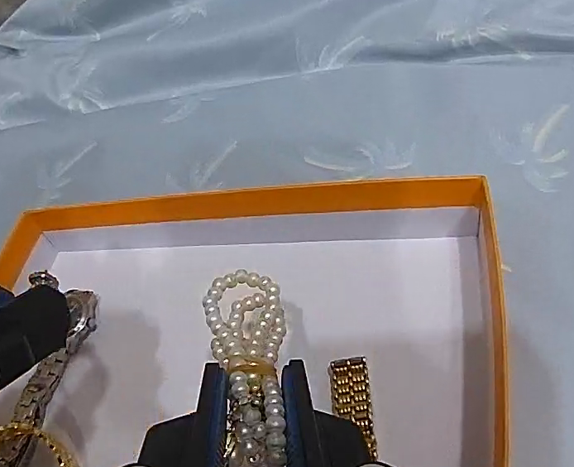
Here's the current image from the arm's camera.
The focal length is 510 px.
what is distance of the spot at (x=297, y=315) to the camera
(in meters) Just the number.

0.187

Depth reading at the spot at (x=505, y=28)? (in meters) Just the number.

0.239

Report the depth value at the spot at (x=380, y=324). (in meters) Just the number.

0.176

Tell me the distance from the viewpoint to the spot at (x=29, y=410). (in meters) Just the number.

0.179

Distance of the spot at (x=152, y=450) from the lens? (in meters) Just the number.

0.086

